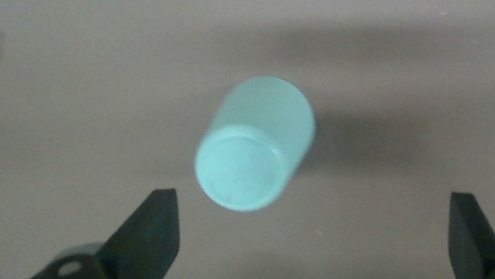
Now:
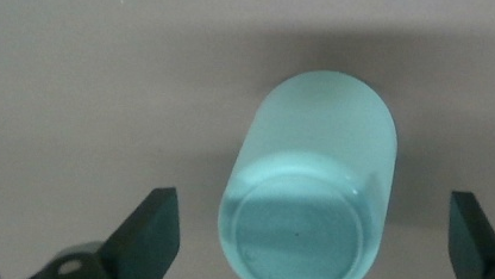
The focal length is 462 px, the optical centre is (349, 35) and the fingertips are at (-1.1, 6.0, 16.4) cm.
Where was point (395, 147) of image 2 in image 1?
[312, 122]
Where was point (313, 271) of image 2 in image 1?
[249, 190]
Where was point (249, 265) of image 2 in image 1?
[213, 189]
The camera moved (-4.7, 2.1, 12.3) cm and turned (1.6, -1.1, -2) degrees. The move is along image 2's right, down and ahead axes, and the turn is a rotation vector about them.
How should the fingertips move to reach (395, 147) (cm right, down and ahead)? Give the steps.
Match in image 1: (312, 122)
Lens distortion: small
Without the rotation = (312, 122) rotated by (-1.6, 1.1, 2) degrees = (317, 134)
Parallax in x = 317 - 395 = -78 px
Pixels from centre = 317 - 349 = -32 px
Depth = (focal length × move right - pixels from centre × move ahead) / parallax = (462 × (-4.7) - (-32) × 12.3) / (-78) = (-2171.4 - (-393.6)) / (-78) = -1777.8 / (-78) = 22.8 cm
Right of the camera = (x - centre x) × depth / focal length = (395 - 349) × 22.8 / 462 = 2.3 cm
Down from the camera = (y - centre y) × depth / focal length = (147 - 35) × 22.8 / 462 = 5.5 cm
From the fingertips = (right, down, depth) - fingertips = (2.3, 5.5, 22.8) - (-1.1, 6.0, 16.4) = (3.4, -0.5, 6.4) cm
Between the fingers? no
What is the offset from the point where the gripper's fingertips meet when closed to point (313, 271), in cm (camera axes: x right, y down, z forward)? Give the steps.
Match in image 1: (249, 190)
Lens distortion: small
Without the rotation = (249, 190) rotated by (-1.6, 1.1, 2) degrees = (252, 200)
Parallax in y = 200 - 271 = -71 px
Pixels from centre = 200 - 35 = 165 px
Depth = (focal length × move down - pixels from centre × move ahead) / parallax = (462 × 2.1 - 165 × 12.3) / (-71) = (970.2 - 2029.5) / (-71) = -1059.3 / (-71) = 14.9 cm
Right of the camera = (x - centre x) × depth / focal length = (313 - 349) × 14.9 / 462 = -1.2 cm
Down from the camera = (y - centre y) × depth / focal length = (271 - 35) × 14.9 / 462 = 7.6 cm
From the fingertips = (right, down, depth) - fingertips = (-1.2, 7.6, 14.9) - (-1.1, 6.0, 16.4) = (-0.1, 1.6, -1.5) cm
Between the fingers? maybe
